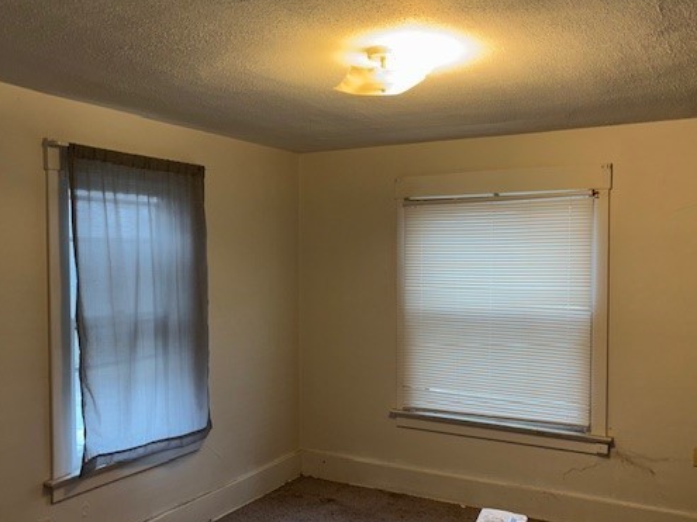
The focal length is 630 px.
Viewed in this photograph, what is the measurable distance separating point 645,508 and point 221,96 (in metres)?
2.96

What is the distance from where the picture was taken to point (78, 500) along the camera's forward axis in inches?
111

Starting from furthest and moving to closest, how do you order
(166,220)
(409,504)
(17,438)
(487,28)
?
(409,504) → (166,220) → (17,438) → (487,28)

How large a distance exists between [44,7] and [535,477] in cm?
324

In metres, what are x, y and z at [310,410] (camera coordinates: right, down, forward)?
(-0.26, 1.02, 4.28)

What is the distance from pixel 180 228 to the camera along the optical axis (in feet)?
10.6

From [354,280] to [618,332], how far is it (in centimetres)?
161

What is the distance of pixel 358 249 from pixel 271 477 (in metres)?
1.56

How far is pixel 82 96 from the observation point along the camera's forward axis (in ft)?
9.05

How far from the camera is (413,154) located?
12.8ft

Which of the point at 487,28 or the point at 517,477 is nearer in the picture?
the point at 487,28

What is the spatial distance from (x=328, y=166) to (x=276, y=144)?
0.42 metres

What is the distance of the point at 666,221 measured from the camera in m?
3.24

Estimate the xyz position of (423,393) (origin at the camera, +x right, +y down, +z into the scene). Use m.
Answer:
(0.46, 0.82, 3.88)

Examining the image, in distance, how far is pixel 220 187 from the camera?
3614mm

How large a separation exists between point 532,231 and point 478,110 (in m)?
0.86

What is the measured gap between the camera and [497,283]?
364 cm

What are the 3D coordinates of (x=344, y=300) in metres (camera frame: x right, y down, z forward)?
(-0.03, 0.26, 4.14)

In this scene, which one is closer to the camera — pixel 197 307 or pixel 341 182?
pixel 197 307

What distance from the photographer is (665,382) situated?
3.24 metres

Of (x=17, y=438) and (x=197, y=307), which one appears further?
(x=197, y=307)

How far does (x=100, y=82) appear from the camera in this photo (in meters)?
2.53

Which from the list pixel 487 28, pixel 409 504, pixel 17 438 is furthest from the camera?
pixel 409 504
